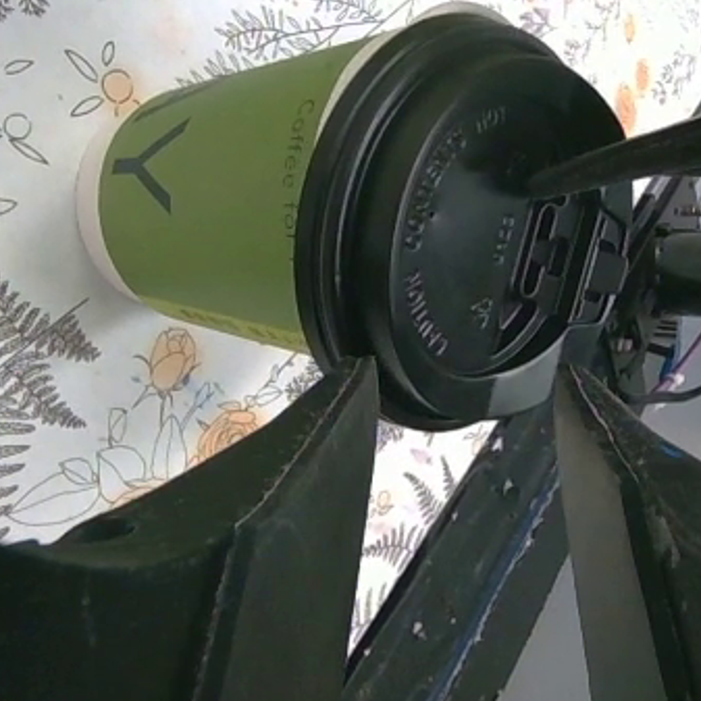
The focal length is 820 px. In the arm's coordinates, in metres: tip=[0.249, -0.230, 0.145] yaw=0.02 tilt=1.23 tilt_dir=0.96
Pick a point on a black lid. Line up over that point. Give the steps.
Black lid: at (435, 273)
Spot straight below the gripper: (416, 376)
Offset right in the image ≈ 0.002 m
Offset up in the image ≈ 0.020 m
Image right, in the arm's axes = (cos(yaw), sin(yaw)) = (cos(0.02), sin(0.02)) = (1.000, 0.020)
Image up, in the arm's axes = (-sin(yaw), cos(yaw)) = (-0.020, 1.000)
Move = offset right × image right + offset up × image up = 0.002 × (1.000, 0.020) + 0.020 × (-0.020, 1.000) = (0.002, 0.020) m
Target = tip + move = (0.249, -0.230) + (0.002, 0.020) = (0.251, -0.210) m
Distance to move = √(0.002² + 0.020²) = 0.02010 m
Already lined up (within 0.02 m)? 0.02010 ≥ 0.02, so no
